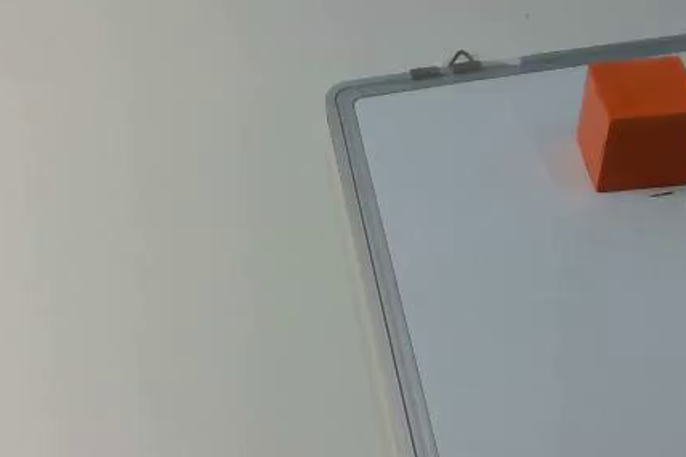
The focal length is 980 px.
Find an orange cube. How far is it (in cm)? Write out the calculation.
Location: (643, 109)
Endpoints: (636, 61), (647, 187)
Apparent size = √((647 - 636)² + (187 - 61)²) = 126 px
True size ≈ 6.7 cm
Distance = focal length · true size / apparent size = 980 · 6.7 / 126 = 52.1 cm
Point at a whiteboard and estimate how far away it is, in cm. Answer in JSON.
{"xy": [611, 343], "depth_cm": 47.0}
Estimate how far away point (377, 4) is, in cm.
69.3
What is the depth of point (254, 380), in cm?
47.8
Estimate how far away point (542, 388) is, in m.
0.46
